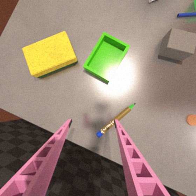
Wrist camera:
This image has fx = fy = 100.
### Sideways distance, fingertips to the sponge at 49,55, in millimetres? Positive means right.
-97

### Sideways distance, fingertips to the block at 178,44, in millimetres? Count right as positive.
167

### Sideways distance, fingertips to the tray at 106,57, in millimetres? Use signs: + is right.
25

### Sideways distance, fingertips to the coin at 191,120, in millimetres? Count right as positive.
210

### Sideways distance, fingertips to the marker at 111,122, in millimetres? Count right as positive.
37

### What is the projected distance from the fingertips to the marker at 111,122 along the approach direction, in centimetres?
4.8

